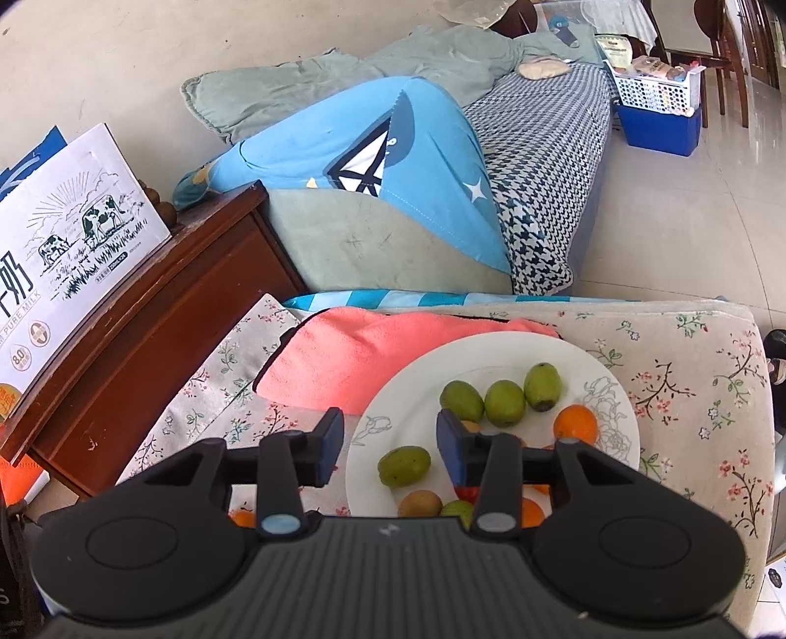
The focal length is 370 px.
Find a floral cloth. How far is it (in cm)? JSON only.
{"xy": [688, 364], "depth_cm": 21.5}
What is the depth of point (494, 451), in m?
0.085
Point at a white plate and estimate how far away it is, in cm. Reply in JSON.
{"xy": [402, 413], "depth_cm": 28.6}
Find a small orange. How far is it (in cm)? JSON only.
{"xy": [574, 420], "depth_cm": 20.2}
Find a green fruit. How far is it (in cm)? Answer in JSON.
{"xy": [405, 464], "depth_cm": 23.2}
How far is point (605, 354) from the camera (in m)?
0.263
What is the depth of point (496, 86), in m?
1.114
